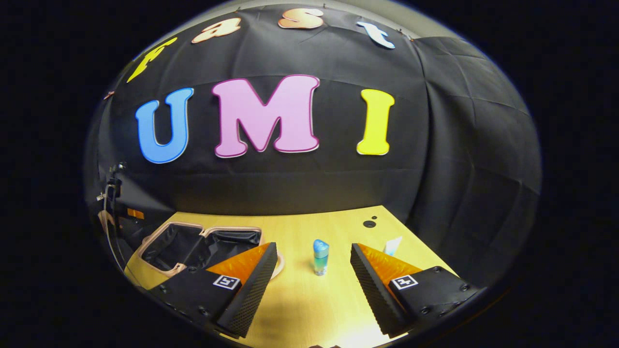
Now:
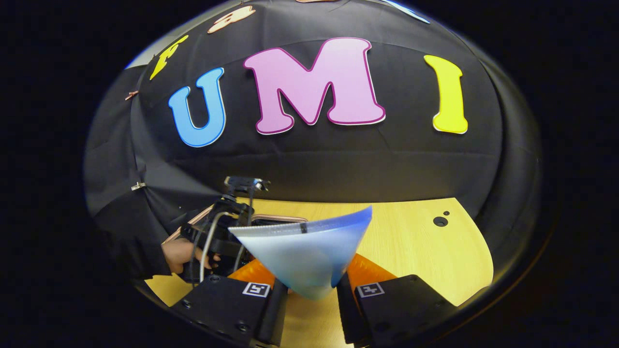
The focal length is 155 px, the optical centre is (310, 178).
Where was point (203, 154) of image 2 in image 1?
[162, 170]
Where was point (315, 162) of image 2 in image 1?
[261, 181]
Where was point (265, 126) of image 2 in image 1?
[223, 151]
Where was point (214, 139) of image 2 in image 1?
[175, 157]
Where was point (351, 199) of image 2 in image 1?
[292, 212]
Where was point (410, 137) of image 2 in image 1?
[338, 161]
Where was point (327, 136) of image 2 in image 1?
[272, 160]
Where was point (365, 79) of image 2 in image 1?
[307, 115]
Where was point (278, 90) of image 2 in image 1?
[237, 119]
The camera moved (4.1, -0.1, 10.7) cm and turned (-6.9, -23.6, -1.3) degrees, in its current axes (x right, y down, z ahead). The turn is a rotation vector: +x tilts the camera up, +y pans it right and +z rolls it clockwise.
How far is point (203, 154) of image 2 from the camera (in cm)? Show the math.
In image 1: (162, 170)
Lens distortion: too large to triangulate
Depth by eye ≈ 52.6 cm
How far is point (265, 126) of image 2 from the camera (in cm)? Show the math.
In image 1: (223, 151)
Lens distortion: too large to triangulate
Depth by eye ≈ 41.9 cm
